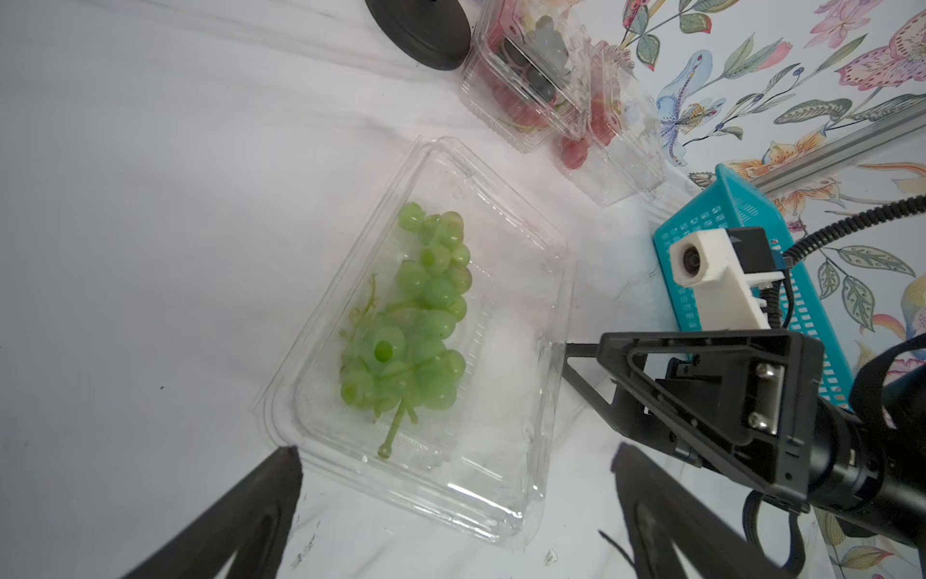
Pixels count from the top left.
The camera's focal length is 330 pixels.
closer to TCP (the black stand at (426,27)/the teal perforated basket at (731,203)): The black stand
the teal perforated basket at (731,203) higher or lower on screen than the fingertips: Higher
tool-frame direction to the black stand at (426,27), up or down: Up
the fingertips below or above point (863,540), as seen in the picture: Above
